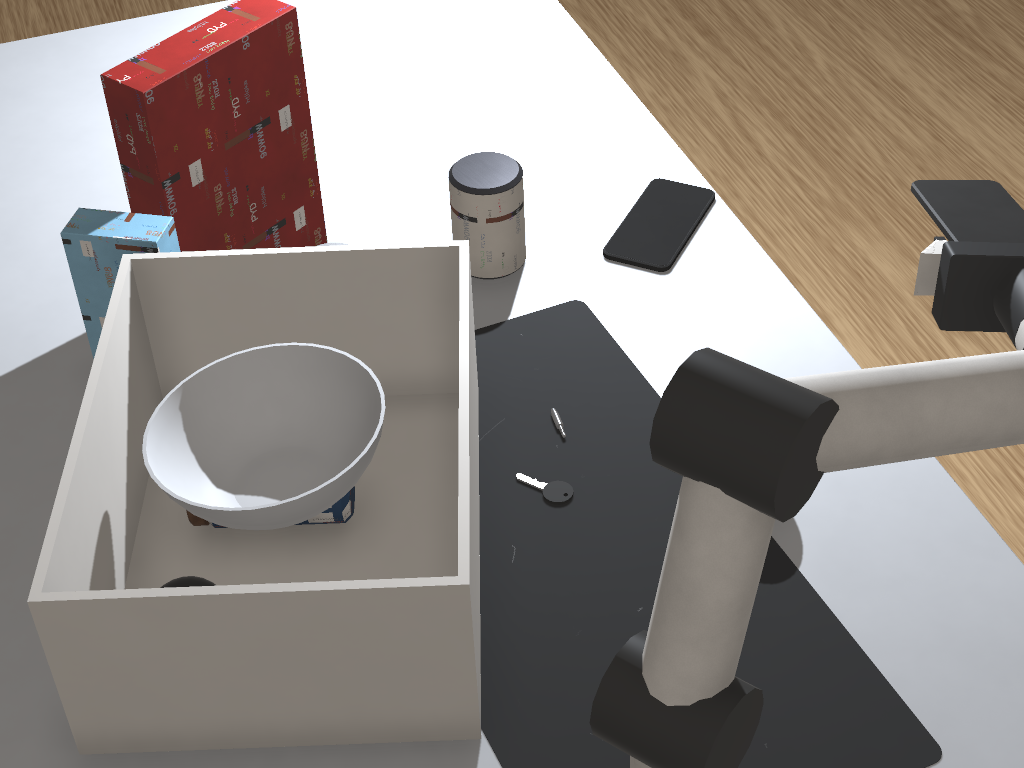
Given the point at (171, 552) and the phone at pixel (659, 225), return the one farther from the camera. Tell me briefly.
I'd go with the phone at pixel (659, 225).
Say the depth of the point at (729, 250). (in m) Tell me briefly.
1.66 m.
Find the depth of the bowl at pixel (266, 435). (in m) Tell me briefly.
About 1.35 m from the camera.
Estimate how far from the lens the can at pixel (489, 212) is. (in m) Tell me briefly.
It's about 1.58 m away.
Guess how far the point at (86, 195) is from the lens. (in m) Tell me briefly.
The camera is 1.78 m from the point at (86, 195).
